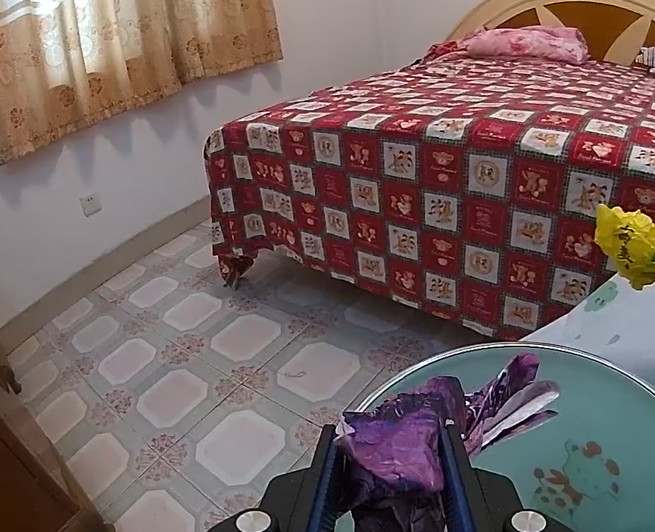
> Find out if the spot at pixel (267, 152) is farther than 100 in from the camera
No.
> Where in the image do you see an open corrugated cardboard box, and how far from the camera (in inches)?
Open corrugated cardboard box not visible.
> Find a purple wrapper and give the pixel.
(396, 468)
